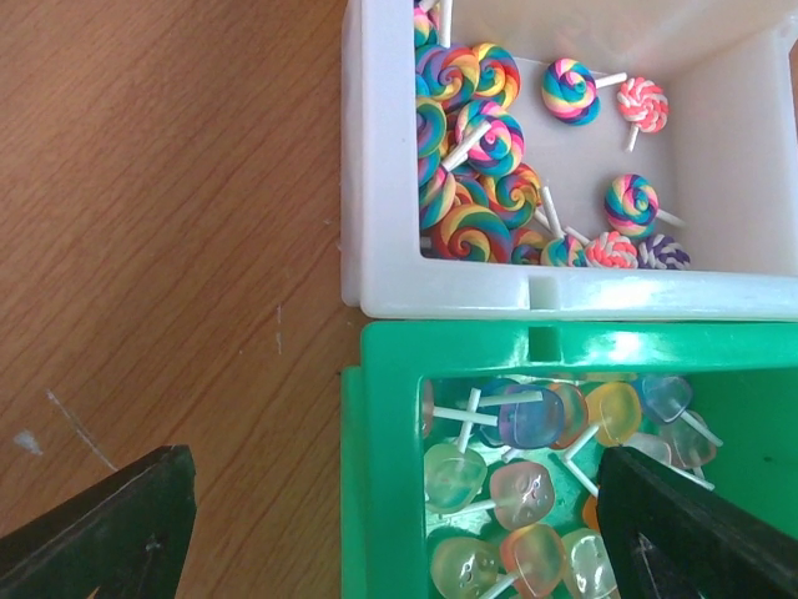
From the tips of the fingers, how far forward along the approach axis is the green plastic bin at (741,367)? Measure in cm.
The green plastic bin at (741,367): 2.2 cm.

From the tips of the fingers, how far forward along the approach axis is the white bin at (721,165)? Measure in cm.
The white bin at (721,165): 12.3 cm.

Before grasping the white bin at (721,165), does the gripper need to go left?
No

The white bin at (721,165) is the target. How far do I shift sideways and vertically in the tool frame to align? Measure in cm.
Go 12.7 cm to the right and 4.0 cm up.

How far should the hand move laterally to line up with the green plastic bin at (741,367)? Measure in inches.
Looks like 3.1 in to the right.

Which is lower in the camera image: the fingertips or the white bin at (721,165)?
In the camera image, the fingertips appear lower than the white bin at (721,165).

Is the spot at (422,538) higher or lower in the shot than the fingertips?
The spot at (422,538) is lower in the shot.

